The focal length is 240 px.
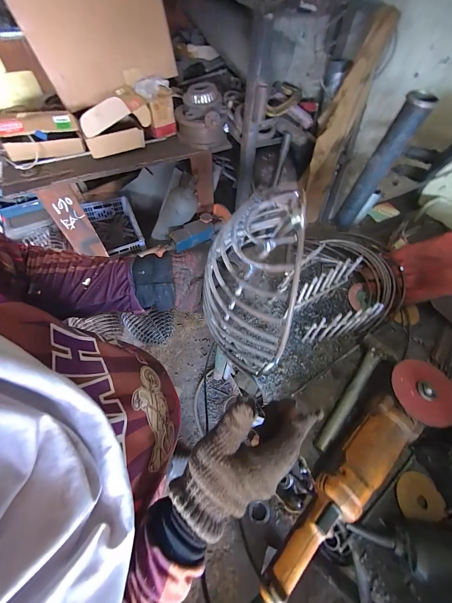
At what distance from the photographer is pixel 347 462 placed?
0.34 m

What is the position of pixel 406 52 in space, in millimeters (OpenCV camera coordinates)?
(589, -812, 791)

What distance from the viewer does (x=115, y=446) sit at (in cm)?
21.0

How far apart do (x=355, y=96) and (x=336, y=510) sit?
109.3cm

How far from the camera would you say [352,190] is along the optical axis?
0.58m

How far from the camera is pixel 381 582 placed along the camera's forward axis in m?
0.32

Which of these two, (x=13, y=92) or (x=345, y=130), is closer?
(x=345, y=130)

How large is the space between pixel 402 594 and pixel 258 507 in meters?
0.86

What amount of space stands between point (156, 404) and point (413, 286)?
0.56 m

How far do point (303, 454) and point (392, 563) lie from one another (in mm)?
159

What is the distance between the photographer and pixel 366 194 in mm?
557

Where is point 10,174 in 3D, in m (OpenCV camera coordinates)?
(-0.830, -0.489, 0.936)

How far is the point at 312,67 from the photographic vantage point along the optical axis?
1.14 meters

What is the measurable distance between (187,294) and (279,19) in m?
1.44

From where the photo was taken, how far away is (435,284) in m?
0.51

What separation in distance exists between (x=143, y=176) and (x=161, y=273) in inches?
64.79

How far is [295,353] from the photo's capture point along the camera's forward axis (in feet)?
1.59

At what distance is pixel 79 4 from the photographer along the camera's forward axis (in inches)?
36.89

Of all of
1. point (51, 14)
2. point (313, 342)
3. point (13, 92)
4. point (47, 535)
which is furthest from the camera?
point (13, 92)

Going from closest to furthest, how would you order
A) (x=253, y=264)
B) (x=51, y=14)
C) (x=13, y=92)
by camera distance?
(x=253, y=264)
(x=51, y=14)
(x=13, y=92)

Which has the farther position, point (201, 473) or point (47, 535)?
point (201, 473)

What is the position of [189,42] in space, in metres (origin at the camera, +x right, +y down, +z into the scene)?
(-0.206, -1.470, 1.382)

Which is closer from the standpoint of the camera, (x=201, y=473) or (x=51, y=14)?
(x=201, y=473)
